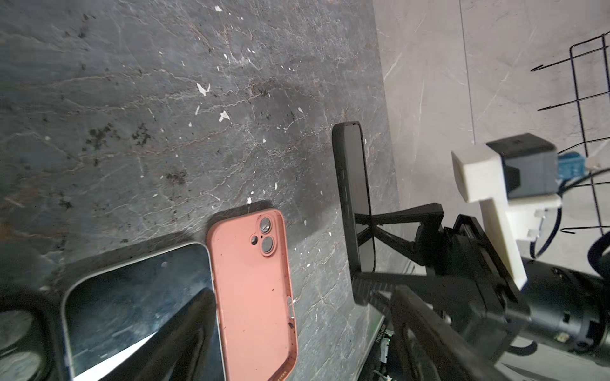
1. Left of the end effector or right of it, where's the phone case located at <251, 273>?
From what I can see, left.
2. Forward gap along the tool axis between gripper tips and the phone case located at <251, 273>?
About 7.0 centimeters along the axis.
